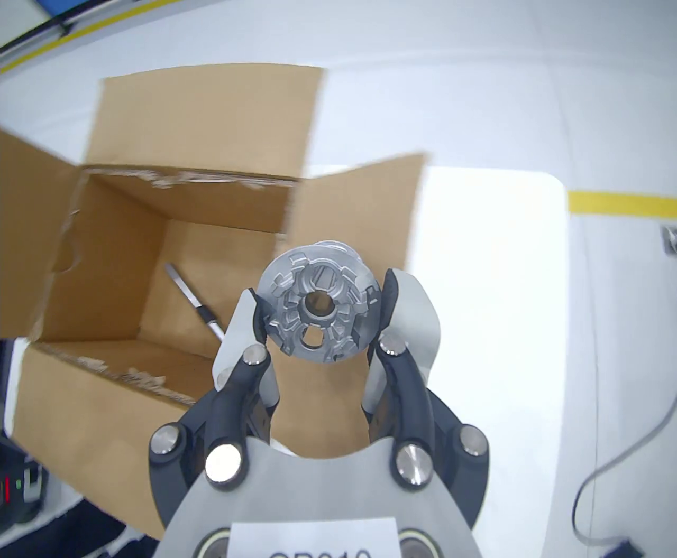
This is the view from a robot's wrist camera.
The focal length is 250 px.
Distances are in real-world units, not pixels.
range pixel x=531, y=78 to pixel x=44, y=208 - 165.6 cm
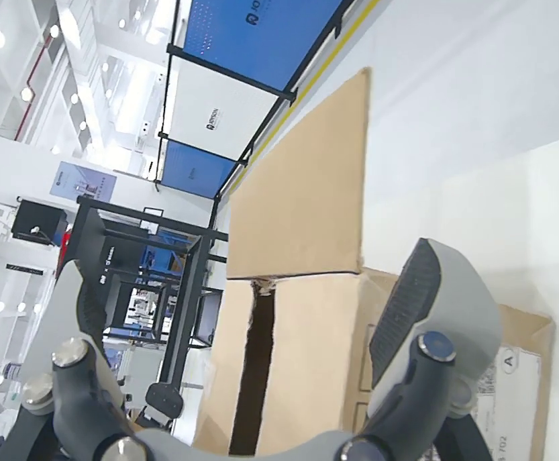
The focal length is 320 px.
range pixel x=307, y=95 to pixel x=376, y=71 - 99.2 cm
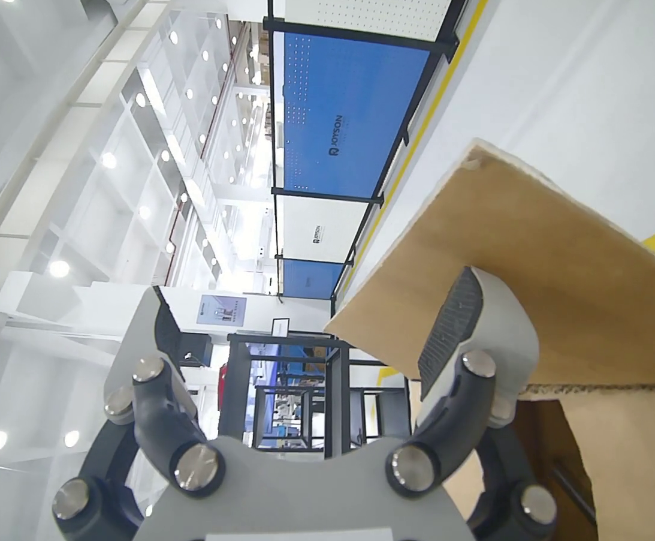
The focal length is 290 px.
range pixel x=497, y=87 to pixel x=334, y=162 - 148.3 cm
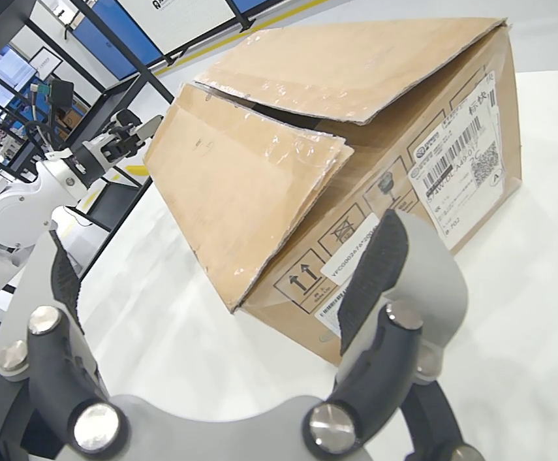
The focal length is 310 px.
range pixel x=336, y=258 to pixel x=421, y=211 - 7.8 cm
